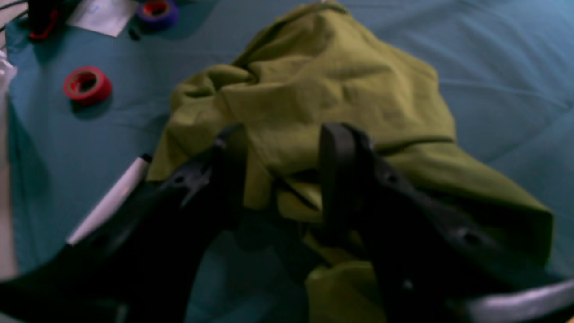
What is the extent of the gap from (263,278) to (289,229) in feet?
0.16

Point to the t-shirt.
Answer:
(323, 90)

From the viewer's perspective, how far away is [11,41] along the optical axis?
327 mm

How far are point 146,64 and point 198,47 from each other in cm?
7.0

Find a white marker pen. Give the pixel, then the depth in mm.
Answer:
(111, 198), 235 mm

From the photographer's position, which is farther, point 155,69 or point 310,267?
point 155,69

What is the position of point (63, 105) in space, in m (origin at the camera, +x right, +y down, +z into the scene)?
(-0.272, -0.070, 0.286)

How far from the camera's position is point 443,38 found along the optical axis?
34.1cm

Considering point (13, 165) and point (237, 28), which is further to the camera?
point (237, 28)

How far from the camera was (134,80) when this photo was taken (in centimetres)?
30.2

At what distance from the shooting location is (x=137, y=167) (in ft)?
0.82

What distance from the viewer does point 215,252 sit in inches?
8.97

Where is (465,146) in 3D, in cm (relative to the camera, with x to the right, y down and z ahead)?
(19.6, -2.0, 27.4)

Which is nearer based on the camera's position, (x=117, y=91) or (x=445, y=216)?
(x=445, y=216)

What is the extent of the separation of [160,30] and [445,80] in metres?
0.39

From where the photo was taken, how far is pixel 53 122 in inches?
10.86

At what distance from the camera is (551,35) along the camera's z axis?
34.4 centimetres

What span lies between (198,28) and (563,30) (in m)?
0.53

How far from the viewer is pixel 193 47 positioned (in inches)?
12.87
